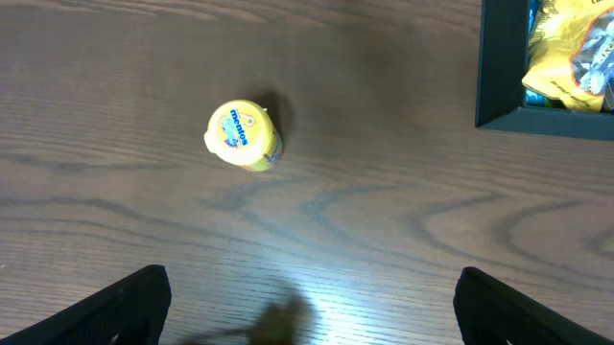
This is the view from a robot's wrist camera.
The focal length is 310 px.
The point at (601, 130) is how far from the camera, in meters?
Roughly 0.313 m.
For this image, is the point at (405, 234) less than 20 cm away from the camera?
No
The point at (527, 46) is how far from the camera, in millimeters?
Somewhere near 270 mm.
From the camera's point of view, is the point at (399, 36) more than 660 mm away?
No
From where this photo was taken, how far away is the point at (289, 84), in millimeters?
361 mm from the camera.
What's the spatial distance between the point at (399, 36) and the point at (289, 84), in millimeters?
Looks like 140 mm.
